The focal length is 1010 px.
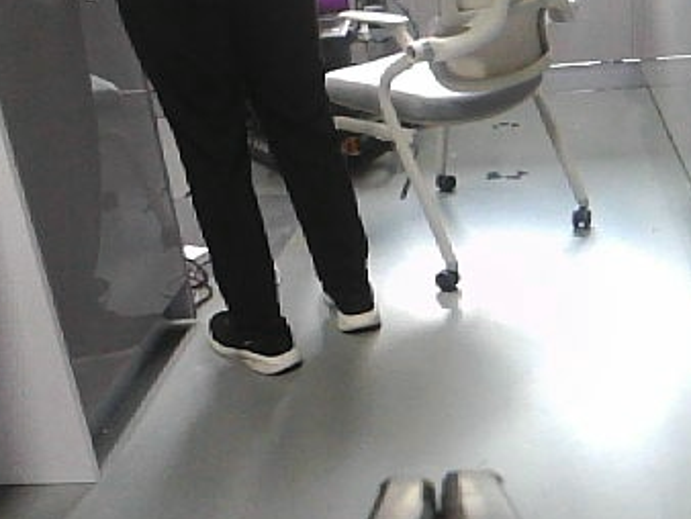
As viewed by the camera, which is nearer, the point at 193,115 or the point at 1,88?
the point at 1,88

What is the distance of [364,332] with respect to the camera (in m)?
2.236

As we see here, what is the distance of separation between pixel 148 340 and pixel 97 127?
0.472m

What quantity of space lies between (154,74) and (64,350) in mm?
533

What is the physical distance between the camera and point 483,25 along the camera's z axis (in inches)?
86.56

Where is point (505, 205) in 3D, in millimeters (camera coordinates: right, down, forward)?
(459, -155, 2873)

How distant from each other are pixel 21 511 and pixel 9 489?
8.3cm

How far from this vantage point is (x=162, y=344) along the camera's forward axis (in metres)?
2.252

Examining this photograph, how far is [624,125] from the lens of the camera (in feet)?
11.320

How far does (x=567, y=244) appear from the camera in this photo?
2562 mm

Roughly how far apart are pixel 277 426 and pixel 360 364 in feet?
0.843

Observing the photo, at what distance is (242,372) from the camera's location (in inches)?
83.89

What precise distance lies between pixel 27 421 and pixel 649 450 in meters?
1.071

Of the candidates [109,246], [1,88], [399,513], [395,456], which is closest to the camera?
[399,513]

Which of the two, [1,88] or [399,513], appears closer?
[399,513]

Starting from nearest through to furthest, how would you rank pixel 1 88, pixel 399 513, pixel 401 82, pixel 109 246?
pixel 399 513
pixel 1 88
pixel 109 246
pixel 401 82

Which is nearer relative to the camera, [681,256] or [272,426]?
[272,426]

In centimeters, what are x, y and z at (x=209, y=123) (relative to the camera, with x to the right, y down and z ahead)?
(-25.2, -25.3, 192.7)

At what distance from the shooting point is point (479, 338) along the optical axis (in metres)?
2.140

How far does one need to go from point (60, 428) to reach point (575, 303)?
1119 millimetres

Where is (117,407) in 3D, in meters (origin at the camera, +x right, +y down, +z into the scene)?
(-0.435, 0.286, 1.983)

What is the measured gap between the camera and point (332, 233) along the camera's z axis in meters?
2.152

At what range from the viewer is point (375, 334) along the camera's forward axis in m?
2.219
